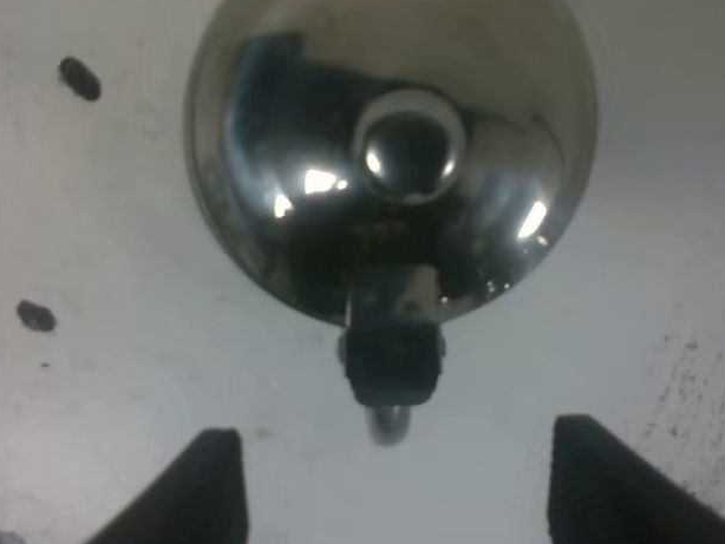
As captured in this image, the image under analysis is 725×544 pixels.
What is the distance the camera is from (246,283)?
0.714 ft

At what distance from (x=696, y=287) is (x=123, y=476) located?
187 millimetres

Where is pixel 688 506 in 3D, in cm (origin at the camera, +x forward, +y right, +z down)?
(8.7, 3.9, 2.8)

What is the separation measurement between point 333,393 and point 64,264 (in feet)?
0.291

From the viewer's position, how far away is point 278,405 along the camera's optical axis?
0.223 meters

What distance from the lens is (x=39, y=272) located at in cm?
21.3

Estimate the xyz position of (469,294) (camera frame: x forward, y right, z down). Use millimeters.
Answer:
(135, 20, 4)

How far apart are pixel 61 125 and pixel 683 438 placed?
21.3 cm

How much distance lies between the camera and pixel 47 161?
8.24 inches

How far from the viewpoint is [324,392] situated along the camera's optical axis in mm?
224

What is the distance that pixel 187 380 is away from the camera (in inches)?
8.67

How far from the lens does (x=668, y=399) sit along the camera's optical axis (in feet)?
0.759

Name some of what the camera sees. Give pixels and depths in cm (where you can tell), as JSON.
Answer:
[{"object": "handle", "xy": [391, 355], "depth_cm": 13.1}, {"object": "teapot", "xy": [280, 168]}]

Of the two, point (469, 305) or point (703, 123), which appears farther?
point (703, 123)

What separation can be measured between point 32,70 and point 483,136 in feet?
0.470

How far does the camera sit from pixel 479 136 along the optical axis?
4.97 inches

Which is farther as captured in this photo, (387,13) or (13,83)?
(13,83)
